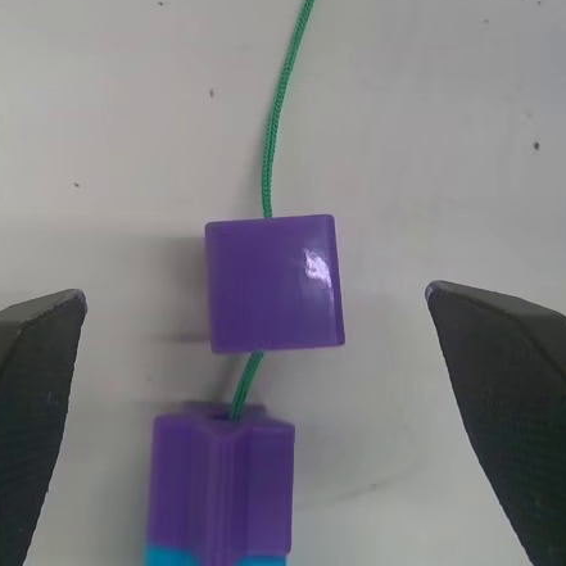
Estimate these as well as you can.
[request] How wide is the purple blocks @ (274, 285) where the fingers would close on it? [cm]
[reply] 2.6 cm
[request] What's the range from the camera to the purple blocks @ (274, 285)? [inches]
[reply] 4.0 in
